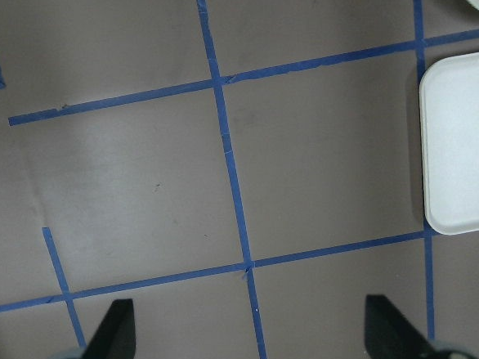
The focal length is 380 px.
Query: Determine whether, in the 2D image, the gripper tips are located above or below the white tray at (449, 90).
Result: below
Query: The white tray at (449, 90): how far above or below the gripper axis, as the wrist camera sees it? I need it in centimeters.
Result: up by 11.8
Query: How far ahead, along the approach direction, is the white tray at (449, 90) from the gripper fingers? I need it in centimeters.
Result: 30.8
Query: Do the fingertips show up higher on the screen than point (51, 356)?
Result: yes
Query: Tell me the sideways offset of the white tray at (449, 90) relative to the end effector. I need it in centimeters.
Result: right by 26.1
